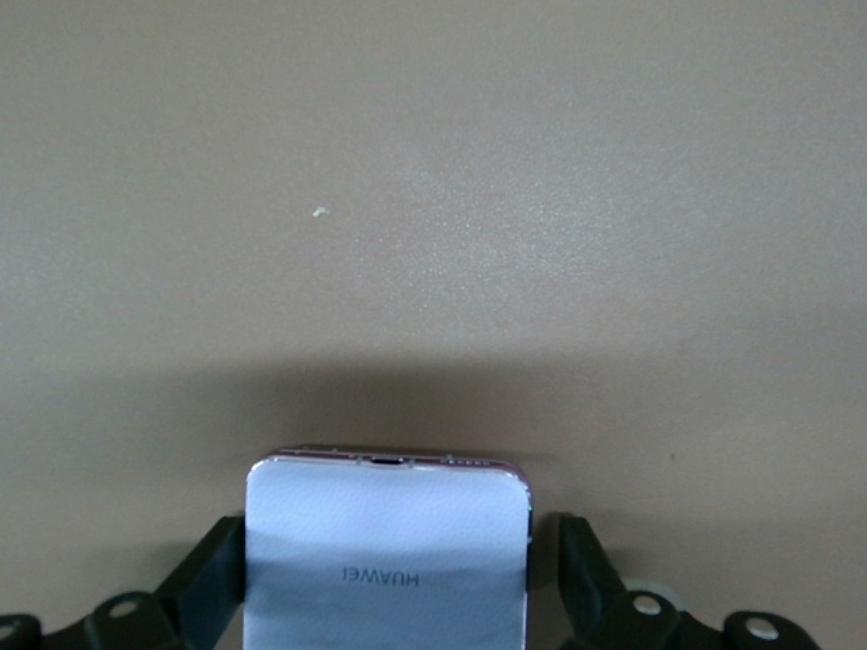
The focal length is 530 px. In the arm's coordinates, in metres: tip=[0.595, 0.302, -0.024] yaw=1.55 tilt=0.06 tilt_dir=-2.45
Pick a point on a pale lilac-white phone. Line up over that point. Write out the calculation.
Pale lilac-white phone: pixel (381, 551)
Spot straight below the gripper: (404, 529)
Gap right in the image ~ -0.002 m
Gap up in the image ~ 0.008 m (measured parallel to the ground, though from here the point appears below the landing spot)
Image right, in the arm's axes = (cos(yaw), sin(yaw)) = (cos(1.55), sin(1.55)) = (0.021, 1.000)
Image up, in the arm's axes = (-sin(yaw), cos(yaw)) = (-1.000, 0.021)
Move = gap right * image right + gap up * image up = -0.002 * (0.021, 1.000) + 0.008 * (-1.000, 0.021) = (-0.008, -0.002) m
Goal = tip + move = (0.595, 0.302) + (-0.008, -0.002) = (0.587, 0.300) m
Distance to move = sqrt((-0.008)**2 + (-0.002)**2) = 0.008 m
Lined up to begin with (within 0.02 m)? 0.008 < 0.02, so yes
